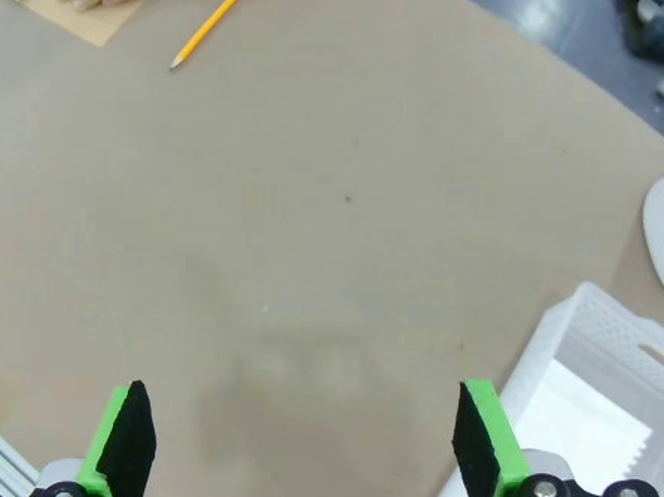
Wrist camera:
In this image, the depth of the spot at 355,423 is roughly 41.0 centimetres.
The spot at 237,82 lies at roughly 46.7 centimetres from the camera.
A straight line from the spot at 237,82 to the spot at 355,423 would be 30.9 centimetres long.
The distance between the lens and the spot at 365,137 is 46.2 centimetres.
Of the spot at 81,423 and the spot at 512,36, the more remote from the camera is the spot at 512,36.
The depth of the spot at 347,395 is 41.5 centimetres.
